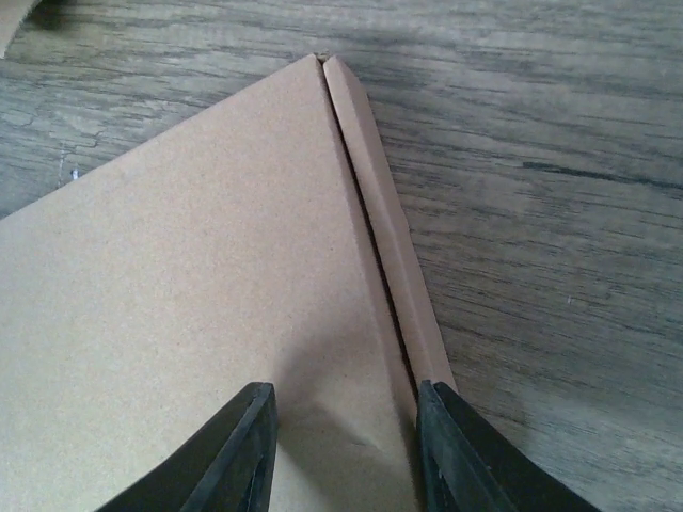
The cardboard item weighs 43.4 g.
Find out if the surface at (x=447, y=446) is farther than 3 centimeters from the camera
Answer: yes
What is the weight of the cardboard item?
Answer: 43.4 g
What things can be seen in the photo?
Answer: A brown cardboard box, two black gripper fingers, a wood-grain surface and a bit of something brown in the top left corner.
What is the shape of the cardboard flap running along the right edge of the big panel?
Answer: a long, narrow strip
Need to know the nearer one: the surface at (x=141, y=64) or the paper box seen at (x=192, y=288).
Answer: the paper box seen at (x=192, y=288)
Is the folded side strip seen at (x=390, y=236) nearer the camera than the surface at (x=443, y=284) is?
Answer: yes
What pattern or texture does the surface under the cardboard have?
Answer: grey-brown wood grain
